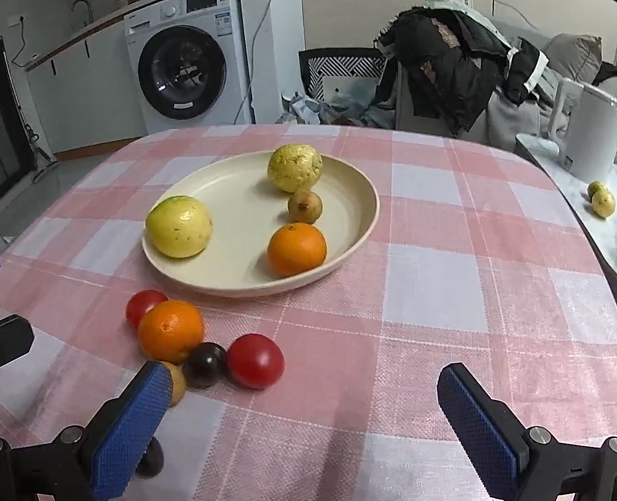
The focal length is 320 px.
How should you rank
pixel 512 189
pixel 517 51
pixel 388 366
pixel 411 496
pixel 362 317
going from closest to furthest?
pixel 411 496 → pixel 388 366 → pixel 362 317 → pixel 512 189 → pixel 517 51

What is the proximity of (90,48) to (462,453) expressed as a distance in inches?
73.45

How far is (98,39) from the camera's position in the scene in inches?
41.22

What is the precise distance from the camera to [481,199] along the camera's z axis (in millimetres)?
263

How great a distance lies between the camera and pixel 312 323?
6.73 inches

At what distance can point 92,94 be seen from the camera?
1271mm

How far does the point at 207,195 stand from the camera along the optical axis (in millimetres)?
271

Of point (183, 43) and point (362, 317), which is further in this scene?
point (183, 43)

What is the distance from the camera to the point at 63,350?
15.4 cm

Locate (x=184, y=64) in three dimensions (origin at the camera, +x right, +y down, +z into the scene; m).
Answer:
(-0.558, -0.869, 1.223)

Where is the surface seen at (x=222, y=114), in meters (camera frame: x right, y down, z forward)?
(-0.358, -0.583, 1.244)

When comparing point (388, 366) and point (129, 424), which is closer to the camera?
point (129, 424)

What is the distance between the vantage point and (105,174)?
35.4cm

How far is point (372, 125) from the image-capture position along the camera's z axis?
1339mm

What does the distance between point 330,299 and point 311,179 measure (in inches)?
4.40

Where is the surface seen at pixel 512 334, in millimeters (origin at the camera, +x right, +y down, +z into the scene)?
(119, 46, 155)

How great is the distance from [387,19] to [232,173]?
4.644 feet

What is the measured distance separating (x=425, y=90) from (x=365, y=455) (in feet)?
3.204

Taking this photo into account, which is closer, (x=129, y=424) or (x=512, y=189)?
(x=129, y=424)

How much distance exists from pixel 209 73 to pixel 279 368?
1277 mm

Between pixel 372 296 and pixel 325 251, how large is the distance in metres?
0.039

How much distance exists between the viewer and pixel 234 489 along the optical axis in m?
0.104

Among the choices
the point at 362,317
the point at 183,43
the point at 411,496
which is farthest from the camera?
the point at 183,43
